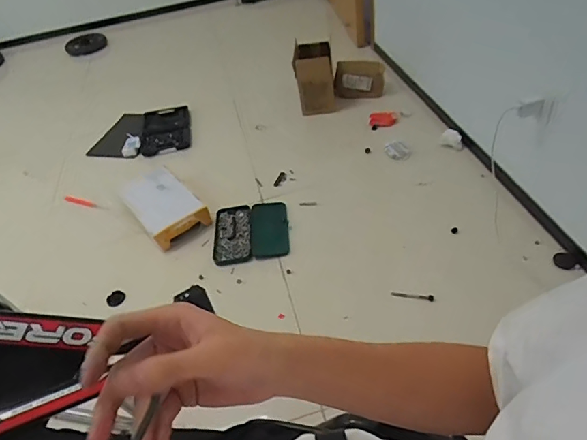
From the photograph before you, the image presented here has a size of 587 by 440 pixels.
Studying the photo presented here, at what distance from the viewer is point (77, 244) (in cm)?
150.1

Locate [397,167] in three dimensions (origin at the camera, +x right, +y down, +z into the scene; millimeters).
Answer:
(388, -194, 1655)

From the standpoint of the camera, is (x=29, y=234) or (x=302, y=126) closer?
(x=29, y=234)

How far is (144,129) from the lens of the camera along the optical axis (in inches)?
77.43

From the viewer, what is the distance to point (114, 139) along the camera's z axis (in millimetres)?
1944

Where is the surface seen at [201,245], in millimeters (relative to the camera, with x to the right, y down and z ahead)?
(-299, 83, 1477)

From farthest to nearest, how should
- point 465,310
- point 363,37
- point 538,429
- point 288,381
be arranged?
point 363,37 > point 465,310 > point 288,381 > point 538,429

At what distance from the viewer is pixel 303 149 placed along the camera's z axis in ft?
6.002

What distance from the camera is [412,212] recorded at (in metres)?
1.476

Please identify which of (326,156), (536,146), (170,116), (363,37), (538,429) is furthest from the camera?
(363,37)

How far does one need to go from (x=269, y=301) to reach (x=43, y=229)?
0.881 meters

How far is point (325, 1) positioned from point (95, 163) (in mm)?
1558

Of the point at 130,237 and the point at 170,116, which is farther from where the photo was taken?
the point at 170,116

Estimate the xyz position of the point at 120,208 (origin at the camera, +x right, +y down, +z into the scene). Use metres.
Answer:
(-0.589, -0.041, 1.554)

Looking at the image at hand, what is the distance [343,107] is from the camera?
6.046 ft

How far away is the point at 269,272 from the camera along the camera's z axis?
4.459ft

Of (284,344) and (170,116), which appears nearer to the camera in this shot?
(284,344)

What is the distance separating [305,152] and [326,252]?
0.592 m

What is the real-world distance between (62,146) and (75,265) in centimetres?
105.4

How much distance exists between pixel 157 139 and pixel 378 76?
0.961 meters

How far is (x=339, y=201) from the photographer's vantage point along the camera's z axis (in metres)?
1.576

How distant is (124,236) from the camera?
1.502 m

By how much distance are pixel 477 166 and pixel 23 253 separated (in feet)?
5.165
